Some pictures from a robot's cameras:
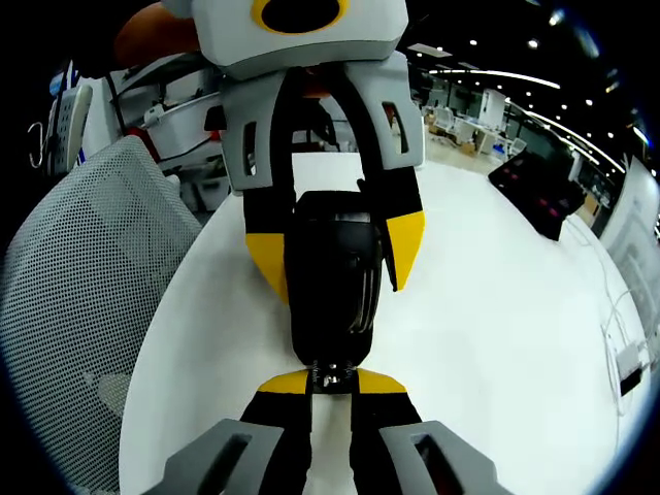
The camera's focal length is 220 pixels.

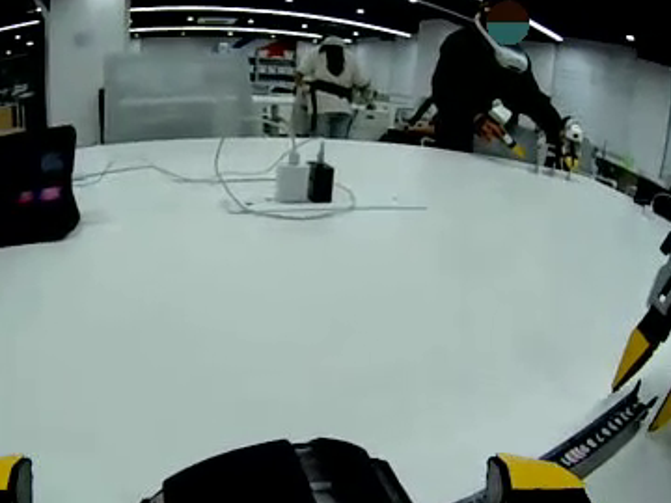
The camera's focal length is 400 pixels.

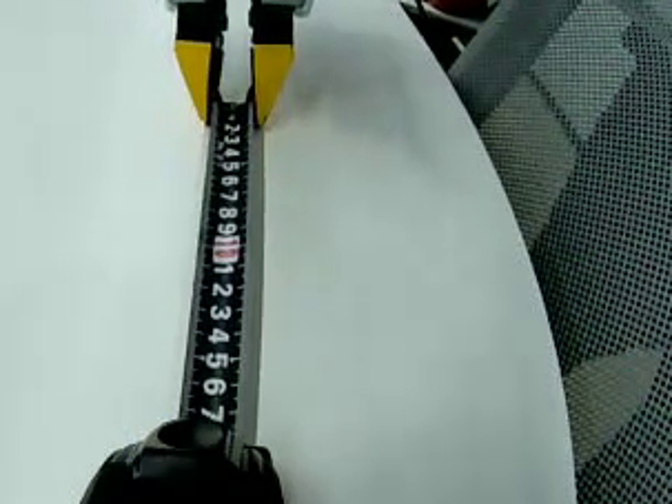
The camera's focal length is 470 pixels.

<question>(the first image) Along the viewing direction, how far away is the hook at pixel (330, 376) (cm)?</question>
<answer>11.1 centimeters</answer>
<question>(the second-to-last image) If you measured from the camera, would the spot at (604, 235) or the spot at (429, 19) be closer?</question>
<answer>the spot at (604, 235)</answer>
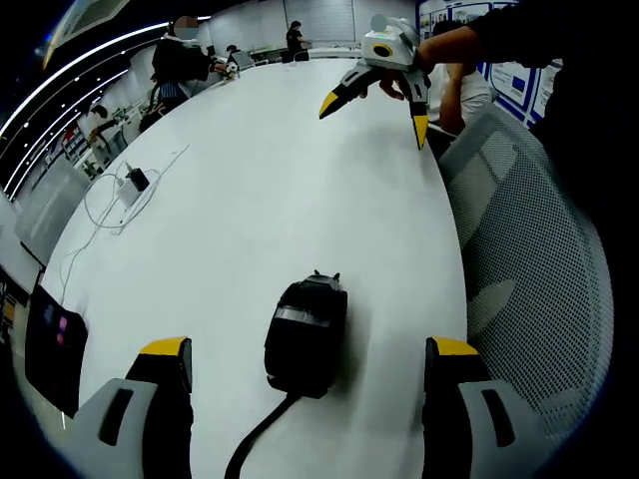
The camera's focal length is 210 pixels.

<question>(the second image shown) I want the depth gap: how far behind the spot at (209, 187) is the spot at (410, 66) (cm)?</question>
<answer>524.8 centimeters</answer>
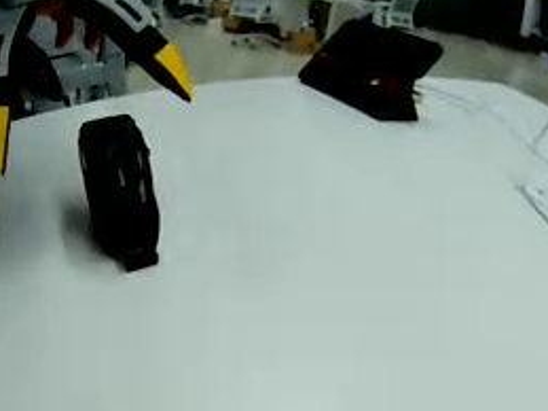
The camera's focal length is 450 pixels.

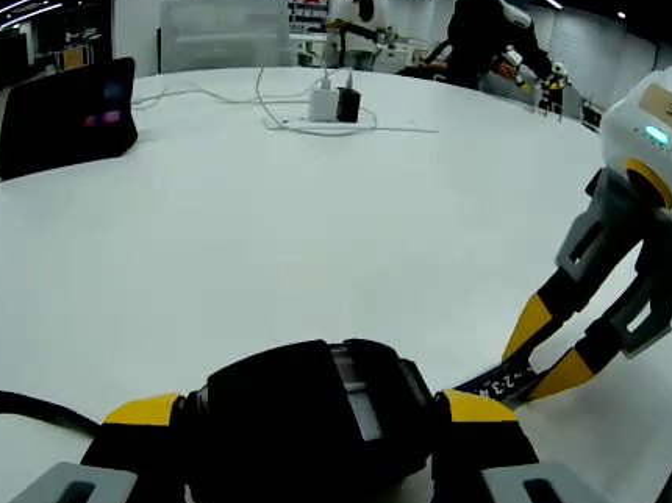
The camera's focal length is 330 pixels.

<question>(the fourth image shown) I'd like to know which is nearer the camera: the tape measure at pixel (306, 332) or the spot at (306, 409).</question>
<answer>the tape measure at pixel (306, 332)</answer>
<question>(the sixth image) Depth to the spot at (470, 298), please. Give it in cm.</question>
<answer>23.4 centimeters</answer>
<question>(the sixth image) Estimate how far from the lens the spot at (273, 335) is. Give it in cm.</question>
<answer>18.7 centimeters</answer>
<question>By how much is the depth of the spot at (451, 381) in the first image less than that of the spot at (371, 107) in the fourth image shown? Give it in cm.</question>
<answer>34.8 centimeters</answer>
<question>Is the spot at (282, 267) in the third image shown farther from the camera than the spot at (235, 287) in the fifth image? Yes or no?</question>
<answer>no</answer>
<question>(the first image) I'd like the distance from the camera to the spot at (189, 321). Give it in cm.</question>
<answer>14.2 centimeters</answer>
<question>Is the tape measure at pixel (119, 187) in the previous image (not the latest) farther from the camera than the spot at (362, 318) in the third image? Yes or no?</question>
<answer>yes</answer>
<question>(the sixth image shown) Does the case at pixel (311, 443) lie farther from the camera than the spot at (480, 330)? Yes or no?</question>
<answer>no</answer>
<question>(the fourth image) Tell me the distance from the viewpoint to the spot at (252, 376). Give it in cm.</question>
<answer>16.3 centimeters</answer>
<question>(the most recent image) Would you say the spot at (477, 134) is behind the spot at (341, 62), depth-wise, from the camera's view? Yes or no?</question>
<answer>no</answer>
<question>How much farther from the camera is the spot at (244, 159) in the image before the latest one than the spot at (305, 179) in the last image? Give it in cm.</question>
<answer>7.3 centimeters</answer>
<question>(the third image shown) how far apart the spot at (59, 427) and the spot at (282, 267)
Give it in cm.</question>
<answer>11.5 centimeters</answer>
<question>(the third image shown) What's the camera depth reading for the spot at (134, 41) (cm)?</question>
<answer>31.7 centimeters</answer>
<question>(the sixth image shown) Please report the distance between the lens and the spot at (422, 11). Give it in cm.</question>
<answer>483.1 centimeters</answer>
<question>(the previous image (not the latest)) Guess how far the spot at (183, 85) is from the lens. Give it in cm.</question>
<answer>32.6 centimeters</answer>
